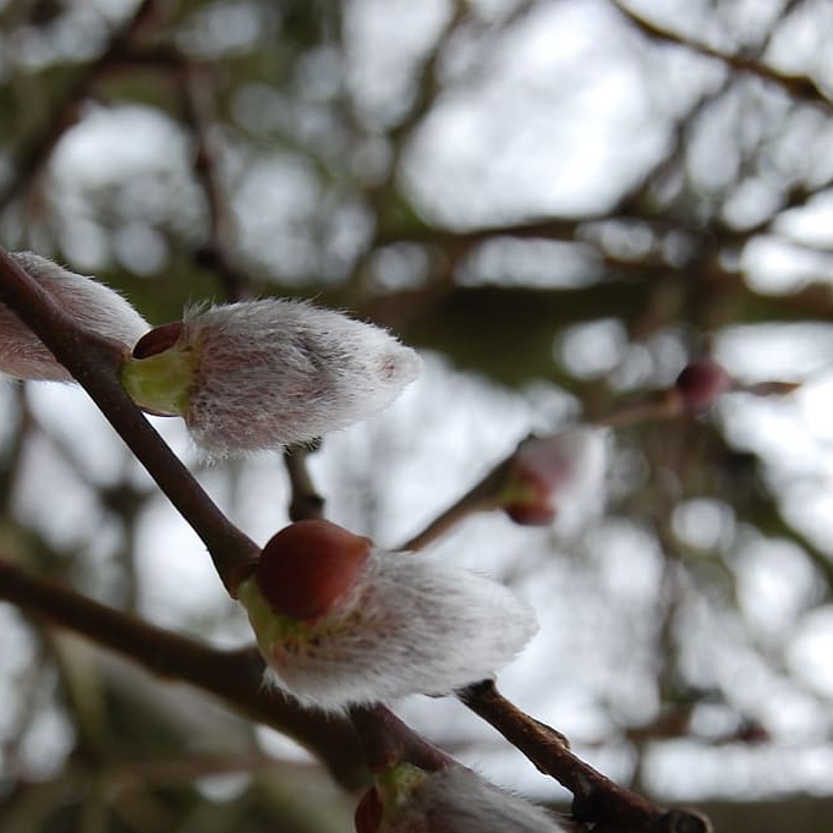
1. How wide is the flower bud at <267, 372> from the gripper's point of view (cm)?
Best guess: 0.9 cm.
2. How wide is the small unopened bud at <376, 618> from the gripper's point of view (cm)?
Best guess: 0.8 cm.
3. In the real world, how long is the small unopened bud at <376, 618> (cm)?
Probably 1.6 cm.
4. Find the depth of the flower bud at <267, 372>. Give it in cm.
It's roughly 10.2 cm from the lens.
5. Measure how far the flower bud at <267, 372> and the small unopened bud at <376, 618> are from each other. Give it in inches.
My estimate is 0.6 in.
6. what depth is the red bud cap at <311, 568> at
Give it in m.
I'd estimate 0.095 m.
